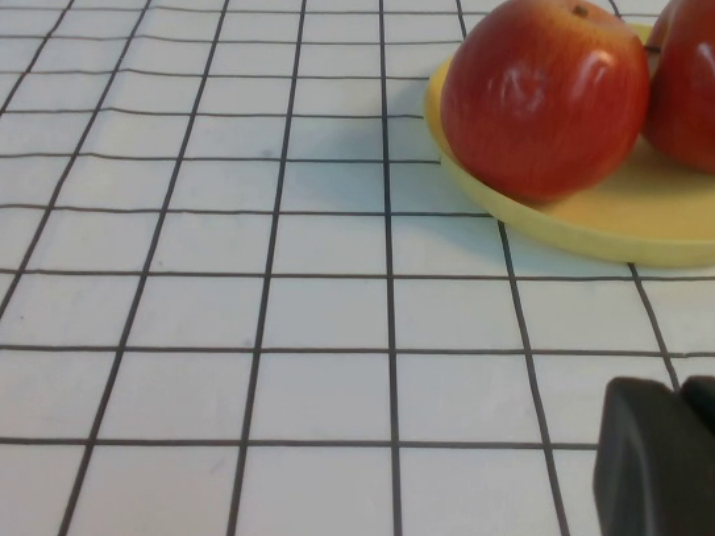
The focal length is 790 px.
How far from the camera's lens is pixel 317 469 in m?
0.249

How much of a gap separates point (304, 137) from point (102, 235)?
0.110 m

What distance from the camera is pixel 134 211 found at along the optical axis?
1.139ft

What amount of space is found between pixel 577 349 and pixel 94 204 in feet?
0.697

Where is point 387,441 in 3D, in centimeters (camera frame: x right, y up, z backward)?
(1.0, -5.6, -25.6)

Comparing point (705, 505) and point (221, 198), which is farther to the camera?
point (221, 198)

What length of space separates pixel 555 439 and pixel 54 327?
0.599 feet

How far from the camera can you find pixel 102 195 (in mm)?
355

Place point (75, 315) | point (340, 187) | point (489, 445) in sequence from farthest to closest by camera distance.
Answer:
point (340, 187), point (75, 315), point (489, 445)

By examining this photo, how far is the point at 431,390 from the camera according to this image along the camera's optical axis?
0.272 m

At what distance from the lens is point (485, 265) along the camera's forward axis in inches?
12.58

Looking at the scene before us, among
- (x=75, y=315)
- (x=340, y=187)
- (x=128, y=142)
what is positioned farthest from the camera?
(x=128, y=142)

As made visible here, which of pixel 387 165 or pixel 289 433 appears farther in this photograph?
pixel 387 165

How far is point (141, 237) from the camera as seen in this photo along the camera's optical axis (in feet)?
1.094

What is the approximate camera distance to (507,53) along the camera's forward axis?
30.0cm

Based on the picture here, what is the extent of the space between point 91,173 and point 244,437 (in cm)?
17.1

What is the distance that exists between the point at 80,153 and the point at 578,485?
0.269 m

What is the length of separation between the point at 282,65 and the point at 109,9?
0.430ft

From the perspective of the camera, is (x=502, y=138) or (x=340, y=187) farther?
(x=340, y=187)

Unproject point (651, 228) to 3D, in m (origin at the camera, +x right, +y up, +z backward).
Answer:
(0.122, 0.016, -0.332)

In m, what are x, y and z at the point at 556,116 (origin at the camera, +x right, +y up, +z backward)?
(0.074, 0.056, -0.296)

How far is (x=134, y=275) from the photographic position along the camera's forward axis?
0.316m

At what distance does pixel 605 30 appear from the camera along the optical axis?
0.982 feet
